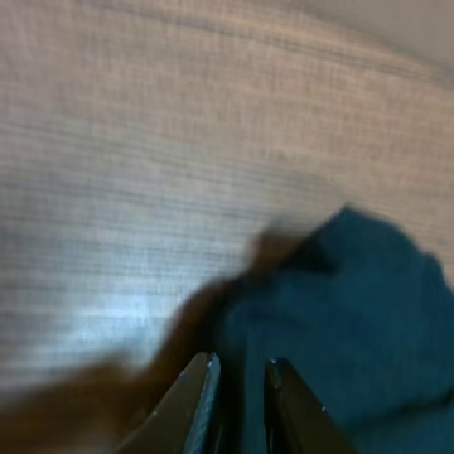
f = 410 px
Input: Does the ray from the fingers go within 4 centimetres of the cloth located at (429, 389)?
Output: no
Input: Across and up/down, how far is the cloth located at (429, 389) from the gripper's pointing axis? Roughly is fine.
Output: right: 7 centimetres / down: 6 centimetres
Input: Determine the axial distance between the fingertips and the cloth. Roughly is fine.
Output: around 5 centimetres
